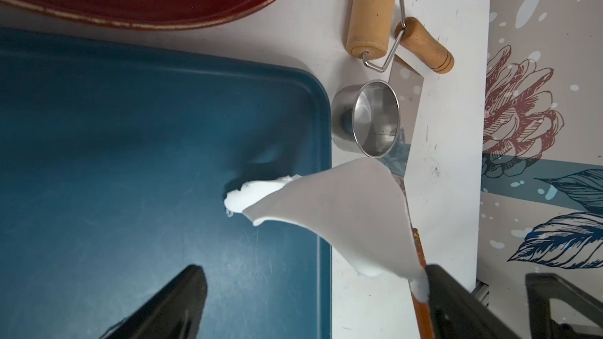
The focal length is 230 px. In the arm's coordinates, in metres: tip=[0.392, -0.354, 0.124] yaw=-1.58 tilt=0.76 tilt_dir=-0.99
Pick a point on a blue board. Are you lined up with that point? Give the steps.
Blue board: at (127, 133)
Where the gripper would land if it went straight down: (233, 207)
Gap right in the image ≈ -0.058 m
Gap up in the image ≈ 0.052 m
Image right, in the arm's axes = (cos(yaw), sin(yaw)) = (cos(-1.58), sin(-1.58)) = (-0.009, -1.000)
Image up, in the arm's axes = (-sin(yaw), cos(yaw)) = (1.000, -0.009)
Move = gap right × image right + gap up × image up = -0.058 × (-0.009, -1.000) + 0.052 × (1.000, -0.009) = (0.053, 0.058) m
Goal = tip + move = (0.392, -0.354) + (0.053, 0.058) = (0.445, -0.296) m
Length of the move = √(0.053² + 0.058²) = 0.079 m
Lined up (within 0.02 m)? 0.079 ≥ 0.02, so no
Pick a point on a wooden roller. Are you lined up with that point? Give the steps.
Wooden roller: at (418, 41)
Where the gripper would land if it went straight down: (233, 207)
Gap right in the image ≈ 0.202 m
Gap up in the image ≈ 0.143 m
Image right, in the arm's axes = (cos(yaw), sin(yaw)) = (cos(-1.58), sin(-1.58)) = (-0.009, -1.000)
Image up, in the arm's axes = (-sin(yaw), cos(yaw)) = (1.000, -0.009)
Move = gap right × image right + gap up × image up = 0.202 × (-0.009, -1.000) + 0.143 × (1.000, -0.009) = (0.141, -0.203) m
Goal = tip + move = (0.392, -0.354) + (0.141, -0.203) = (0.533, -0.557) m
Length of the move = √(0.141² + (-0.203)²) = 0.247 m
Lined up (within 0.02 m)? 0.247 ≥ 0.02, so no
